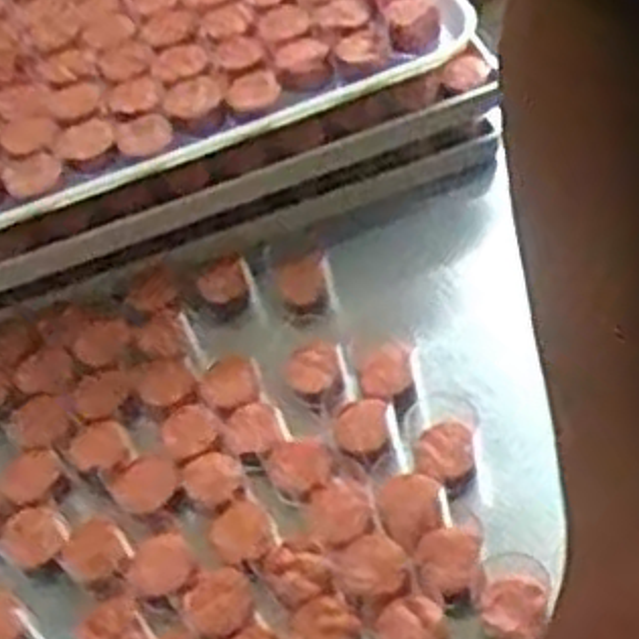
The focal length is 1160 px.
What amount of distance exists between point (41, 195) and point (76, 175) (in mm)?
28

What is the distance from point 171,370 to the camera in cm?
80.3

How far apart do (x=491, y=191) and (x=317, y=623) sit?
38.1 centimetres

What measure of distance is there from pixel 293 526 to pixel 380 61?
1.094 ft

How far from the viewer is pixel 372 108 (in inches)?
33.20

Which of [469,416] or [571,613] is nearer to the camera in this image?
[571,613]

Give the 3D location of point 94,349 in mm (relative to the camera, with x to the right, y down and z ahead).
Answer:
(-158, 21, 823)

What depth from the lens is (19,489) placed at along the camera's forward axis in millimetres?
761

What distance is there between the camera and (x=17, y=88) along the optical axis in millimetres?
864

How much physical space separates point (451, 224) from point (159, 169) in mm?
222

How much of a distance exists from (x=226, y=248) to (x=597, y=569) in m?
0.473

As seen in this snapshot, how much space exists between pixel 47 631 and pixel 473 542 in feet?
0.848

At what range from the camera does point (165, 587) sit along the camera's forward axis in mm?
716

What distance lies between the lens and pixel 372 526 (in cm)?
69.7

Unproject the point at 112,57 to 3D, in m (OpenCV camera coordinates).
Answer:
(-0.153, -0.194, 0.868)

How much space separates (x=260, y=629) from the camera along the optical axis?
669 millimetres

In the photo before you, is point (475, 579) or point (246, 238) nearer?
point (475, 579)

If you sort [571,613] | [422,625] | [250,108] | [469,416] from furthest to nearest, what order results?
1. [250,108]
2. [469,416]
3. [422,625]
4. [571,613]

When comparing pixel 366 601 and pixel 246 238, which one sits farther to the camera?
pixel 246 238

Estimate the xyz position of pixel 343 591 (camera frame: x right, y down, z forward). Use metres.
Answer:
(0.014, 0.159, 0.678)

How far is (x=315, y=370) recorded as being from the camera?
77.3 centimetres

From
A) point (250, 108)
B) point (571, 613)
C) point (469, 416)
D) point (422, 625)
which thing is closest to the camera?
point (571, 613)

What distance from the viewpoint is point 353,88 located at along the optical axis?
0.826 m
